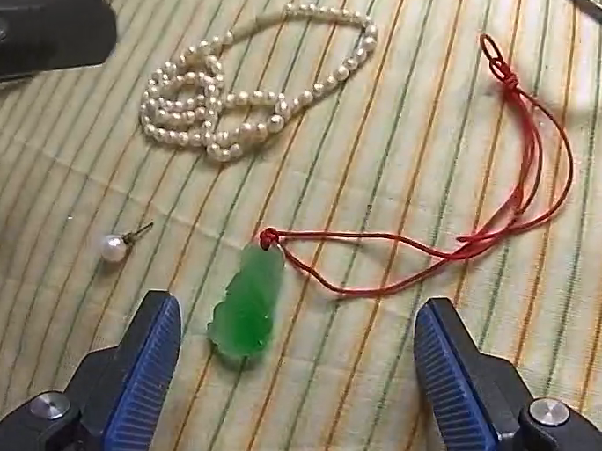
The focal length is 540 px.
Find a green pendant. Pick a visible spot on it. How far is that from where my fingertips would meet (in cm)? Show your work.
Where the fingertips would meet: at (294, 310), depth ≈ 12.9 cm
Green pendant: at (249, 309), depth ≈ 13.5 cm
Forward = object depth - fingertip depth = 13.5 - 12.9 = 0.6 cm
Right of the fingertips ≈ -1.1 cm
Down from the fingertips ≈ 0.1 cm
Straight-line distance = √(forward² + right² + down²) = √(0.6² + (-1.1)² + 0.1²) = 1.3 cm
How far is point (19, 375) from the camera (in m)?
0.149
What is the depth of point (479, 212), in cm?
13.1
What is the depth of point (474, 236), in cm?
12.8
